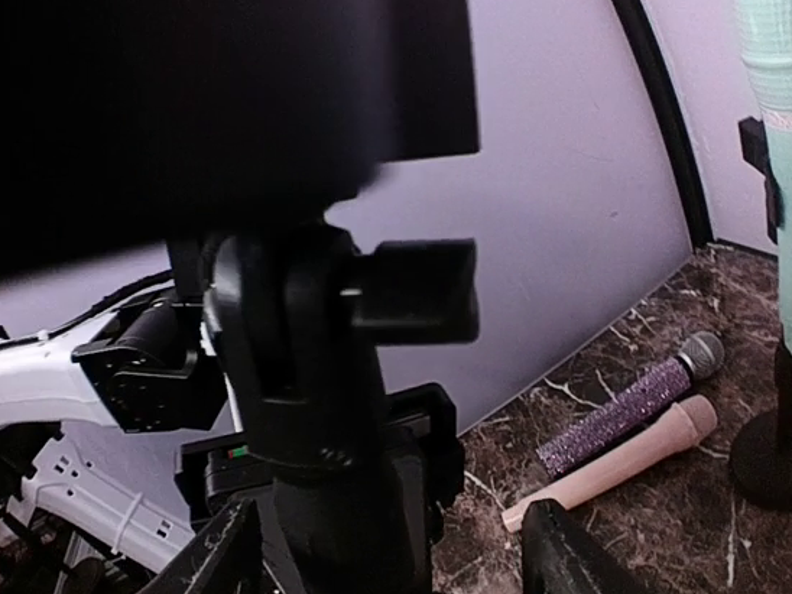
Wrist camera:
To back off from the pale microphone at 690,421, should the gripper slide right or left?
left

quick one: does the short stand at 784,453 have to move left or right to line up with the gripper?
left

